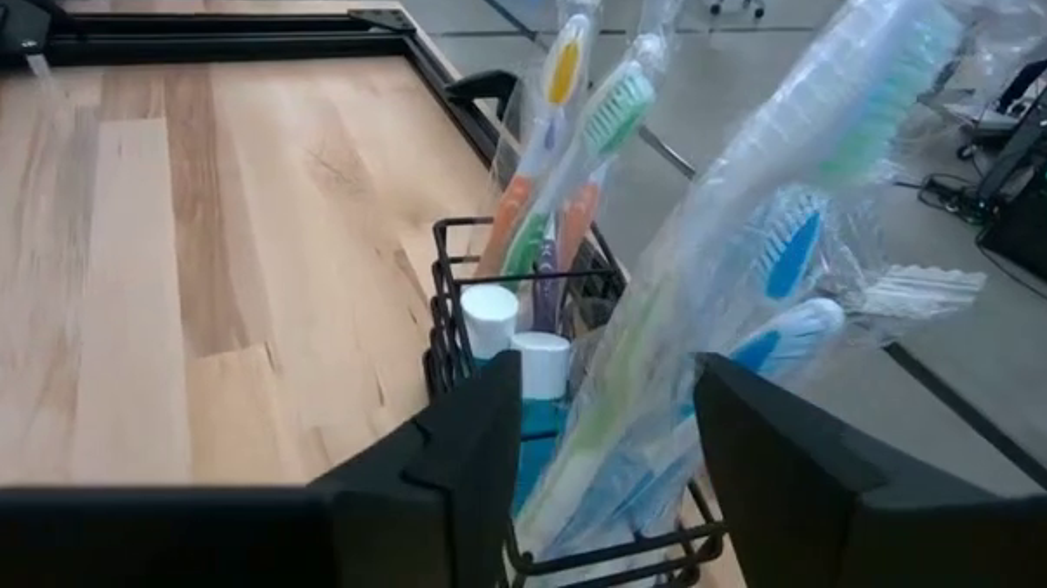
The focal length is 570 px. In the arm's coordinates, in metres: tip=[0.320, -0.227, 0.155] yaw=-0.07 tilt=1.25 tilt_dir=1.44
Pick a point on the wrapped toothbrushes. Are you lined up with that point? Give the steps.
Wrapped toothbrushes: pixel (669, 396)
Spot straight below the gripper: (557, 528)
Gap right in the image ≈ 0.021 m
Gap up in the image ≈ 0.016 m
Image right, in the arm's axes = (cos(yaw), sin(yaw)) = (cos(-0.07), sin(-0.07)) = (0.998, -0.070)
Image up, in the arm's axes = (-sin(yaw), cos(yaw)) = (0.070, 0.998)
Move = gap right × image right + gap up × image up = 0.021 × (0.998, -0.070) + 0.016 × (0.070, 0.998) = (0.022, 0.014) m
Target = tip + move = (0.320, -0.227) + (0.022, 0.014) = (0.342, -0.213) m
Length of the move = √(0.022² + 0.014²) = 0.026 m
Lined up (within 0.02 m)? 0.026 ≥ 0.02, so no
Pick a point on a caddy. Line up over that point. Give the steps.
Caddy: pixel (520, 226)
Spot straight below the gripper: (557, 528)
Gap right in the image ≈ -0.017 m
Gap up in the image ≈ 0.113 m
Image right, in the arm's axes = (cos(yaw), sin(yaw)) = (cos(-0.07), sin(-0.07)) = (0.998, -0.070)
Image up, in the arm's axes = (-sin(yaw), cos(yaw)) = (0.070, 0.998)
Move = gap right × image right + gap up × image up = -0.017 × (0.998, -0.070) + 0.113 × (0.070, 0.998) = (-0.009, 0.114) m
Target = tip + move = (0.320, -0.227) + (-0.009, 0.114) = (0.311, -0.113) m
Length of the move = √((-0.009)² + 0.114²) = 0.114 m
Lined up before the move (within 0.02 m)? 0.114 ≥ 0.02, so no
